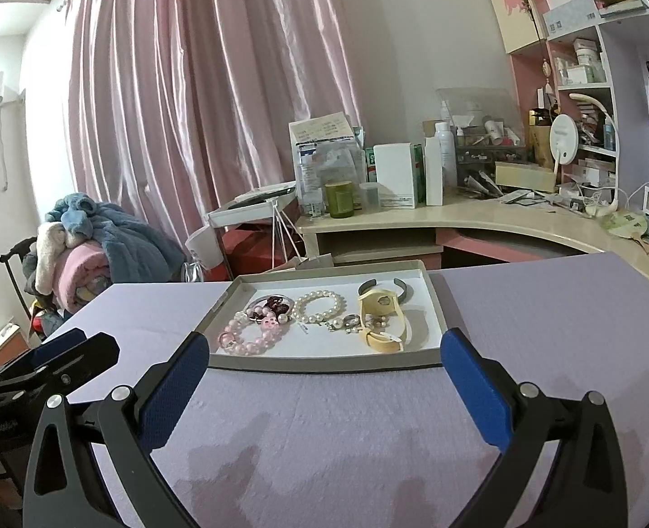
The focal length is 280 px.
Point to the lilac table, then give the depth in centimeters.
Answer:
(552, 320), 24.9 centimeters

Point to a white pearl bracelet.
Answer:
(319,307)

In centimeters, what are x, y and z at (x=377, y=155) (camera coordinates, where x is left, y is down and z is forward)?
(-14.9, -30.4, 73.8)

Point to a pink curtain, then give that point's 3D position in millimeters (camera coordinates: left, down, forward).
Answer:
(189, 116), at (539, -580, 907)

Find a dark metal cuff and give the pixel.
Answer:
(382,286)

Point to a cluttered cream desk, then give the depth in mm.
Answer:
[484,225], 603 mm

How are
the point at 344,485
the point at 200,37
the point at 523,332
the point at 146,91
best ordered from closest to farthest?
the point at 344,485 → the point at 523,332 → the point at 200,37 → the point at 146,91

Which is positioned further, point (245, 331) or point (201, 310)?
point (201, 310)

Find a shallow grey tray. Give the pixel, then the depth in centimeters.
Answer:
(326, 362), 25.8 centimeters

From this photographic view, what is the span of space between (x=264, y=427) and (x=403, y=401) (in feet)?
0.415

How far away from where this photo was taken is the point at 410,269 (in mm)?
404

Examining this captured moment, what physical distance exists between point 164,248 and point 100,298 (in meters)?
0.667

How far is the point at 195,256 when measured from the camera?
2.361 feet

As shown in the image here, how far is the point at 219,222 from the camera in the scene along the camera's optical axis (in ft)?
2.424

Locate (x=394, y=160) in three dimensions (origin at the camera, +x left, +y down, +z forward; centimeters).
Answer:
(-19.6, -28.6, 72.4)

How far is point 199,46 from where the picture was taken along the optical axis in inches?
32.20

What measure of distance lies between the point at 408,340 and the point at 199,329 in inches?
10.18

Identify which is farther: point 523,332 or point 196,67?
point 196,67

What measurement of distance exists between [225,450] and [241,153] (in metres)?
1.077

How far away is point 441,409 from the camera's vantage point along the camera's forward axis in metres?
0.204

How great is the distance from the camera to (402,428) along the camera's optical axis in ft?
0.646

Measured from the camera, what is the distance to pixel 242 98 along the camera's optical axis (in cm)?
88.9

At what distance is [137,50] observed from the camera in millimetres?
794
